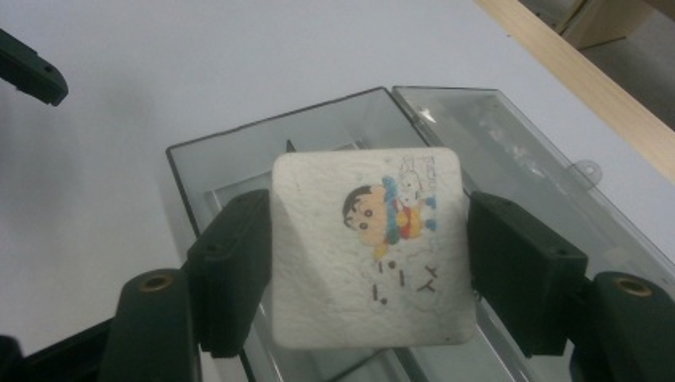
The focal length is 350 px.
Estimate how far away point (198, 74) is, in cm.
25.1
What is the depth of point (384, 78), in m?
0.276
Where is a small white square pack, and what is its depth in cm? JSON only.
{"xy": [371, 277], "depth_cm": 8.7}
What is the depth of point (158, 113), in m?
0.227
